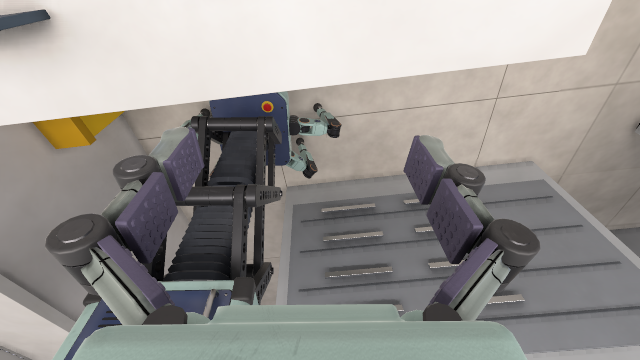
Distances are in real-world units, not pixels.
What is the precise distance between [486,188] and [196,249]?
153.7 cm

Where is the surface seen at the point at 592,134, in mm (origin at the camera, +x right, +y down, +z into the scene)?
(1591, -266, 1574)

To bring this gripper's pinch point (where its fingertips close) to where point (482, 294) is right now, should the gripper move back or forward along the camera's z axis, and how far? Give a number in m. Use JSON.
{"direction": "back", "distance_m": 0.062}

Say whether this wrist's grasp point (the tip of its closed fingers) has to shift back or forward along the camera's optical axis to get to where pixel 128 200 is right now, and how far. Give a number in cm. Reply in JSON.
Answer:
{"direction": "back", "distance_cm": 4.8}

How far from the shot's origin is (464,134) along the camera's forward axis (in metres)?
1.545

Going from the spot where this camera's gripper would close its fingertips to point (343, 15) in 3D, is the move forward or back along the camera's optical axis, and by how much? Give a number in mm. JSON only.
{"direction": "forward", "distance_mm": 364}

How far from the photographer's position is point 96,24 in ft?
1.637

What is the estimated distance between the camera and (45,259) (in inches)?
37.89

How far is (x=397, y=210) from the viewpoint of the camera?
1.480m

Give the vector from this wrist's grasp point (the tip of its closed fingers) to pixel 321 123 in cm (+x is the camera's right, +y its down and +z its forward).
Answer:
(1.4, -23.5, 105.6)

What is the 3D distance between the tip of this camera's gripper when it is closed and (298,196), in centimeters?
153.4

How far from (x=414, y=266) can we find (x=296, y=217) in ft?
2.173

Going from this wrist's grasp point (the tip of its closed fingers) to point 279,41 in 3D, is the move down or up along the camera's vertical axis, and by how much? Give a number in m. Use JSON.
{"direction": "up", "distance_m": 0.255}

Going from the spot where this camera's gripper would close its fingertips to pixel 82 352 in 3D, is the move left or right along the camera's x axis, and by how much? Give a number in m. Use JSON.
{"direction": "left", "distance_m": 0.031}

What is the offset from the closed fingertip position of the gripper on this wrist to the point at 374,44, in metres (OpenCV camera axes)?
(0.115, -0.254, 0.397)

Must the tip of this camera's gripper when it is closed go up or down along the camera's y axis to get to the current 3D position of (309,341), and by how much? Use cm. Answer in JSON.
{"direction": "down", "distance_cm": 4.3}

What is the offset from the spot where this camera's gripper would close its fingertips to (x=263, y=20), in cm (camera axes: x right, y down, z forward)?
(-9.9, -28.2, 36.5)

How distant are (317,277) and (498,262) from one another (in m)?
1.216

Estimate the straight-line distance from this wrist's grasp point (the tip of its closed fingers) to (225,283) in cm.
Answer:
44.0

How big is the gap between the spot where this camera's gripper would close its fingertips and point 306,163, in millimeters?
1262
